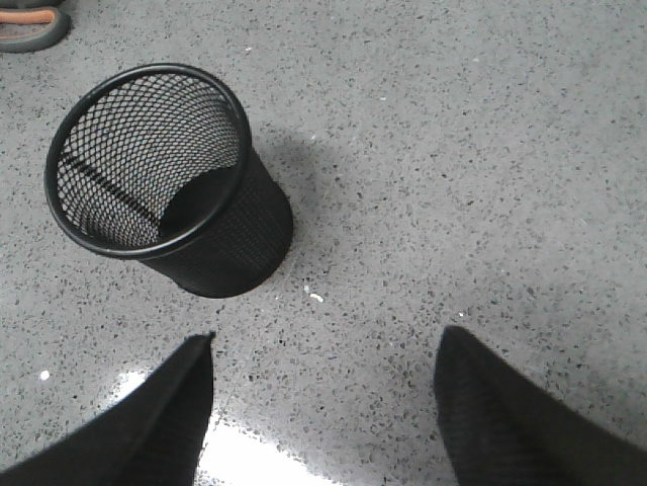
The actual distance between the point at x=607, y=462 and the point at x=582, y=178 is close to 0.238 m.
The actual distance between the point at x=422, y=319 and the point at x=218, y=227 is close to 0.119 m.
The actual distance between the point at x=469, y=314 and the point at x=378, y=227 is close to 0.067 m.
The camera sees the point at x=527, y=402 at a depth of 0.080 m.
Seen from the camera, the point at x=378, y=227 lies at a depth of 0.278 m.
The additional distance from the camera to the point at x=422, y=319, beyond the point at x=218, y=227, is 0.058 m.
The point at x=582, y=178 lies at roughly 0.270 m from the camera.
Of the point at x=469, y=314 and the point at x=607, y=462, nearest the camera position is the point at x=607, y=462.
